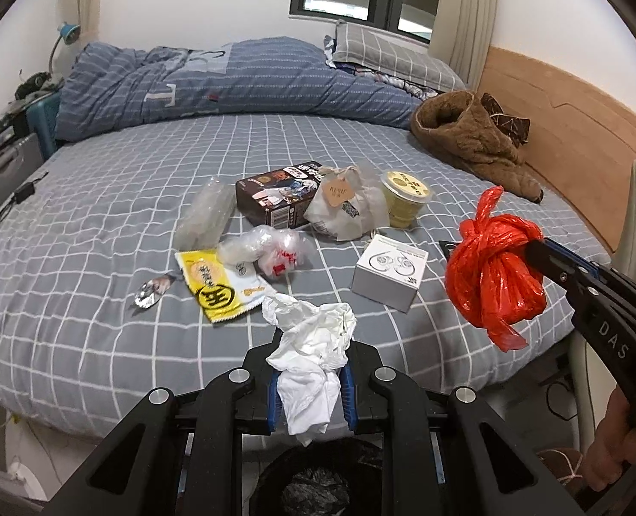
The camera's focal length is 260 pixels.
Which is at a greater distance from the camera, the bed @ (99, 223) or the crumpled white tissue @ (309, 360)?
The bed lies farther out.
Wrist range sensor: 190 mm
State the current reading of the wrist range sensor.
190 mm
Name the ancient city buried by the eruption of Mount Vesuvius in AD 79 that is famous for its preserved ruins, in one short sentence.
The city was Pompeii.
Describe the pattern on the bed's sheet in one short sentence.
The sheet is grey with a grid of white lines.
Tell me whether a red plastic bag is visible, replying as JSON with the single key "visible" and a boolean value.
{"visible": true}
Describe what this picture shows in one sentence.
A black two-jawed gripper holds a crumpled white tissue in front of a bed scattered with packages, plastic bags and small boxes.
